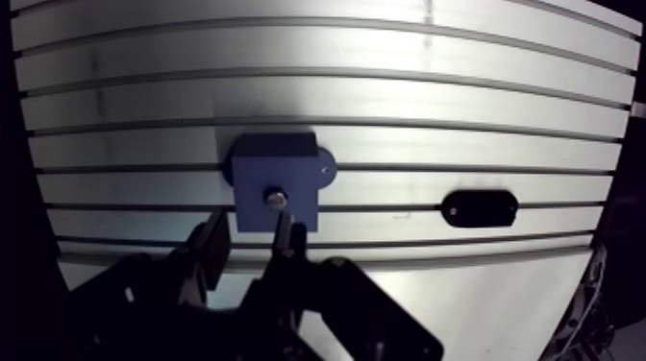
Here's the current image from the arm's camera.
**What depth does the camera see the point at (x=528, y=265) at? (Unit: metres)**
0.45 metres

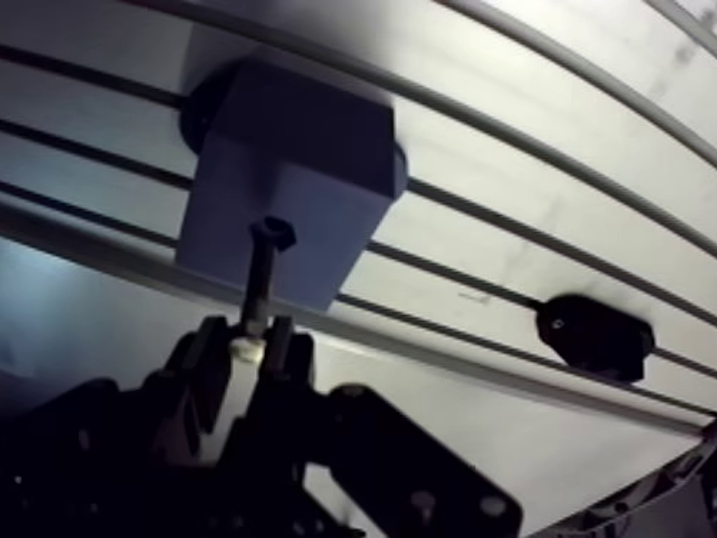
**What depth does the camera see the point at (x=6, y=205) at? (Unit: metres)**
0.31 metres

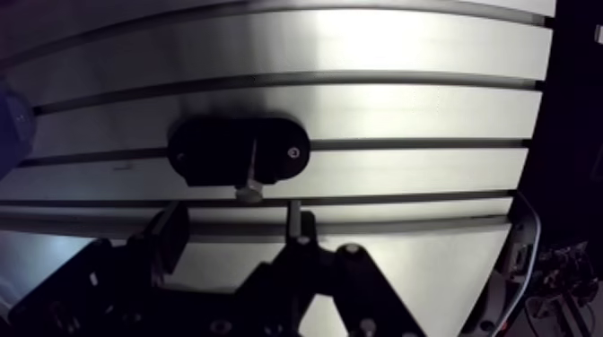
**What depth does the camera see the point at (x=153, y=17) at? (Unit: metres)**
0.20 metres

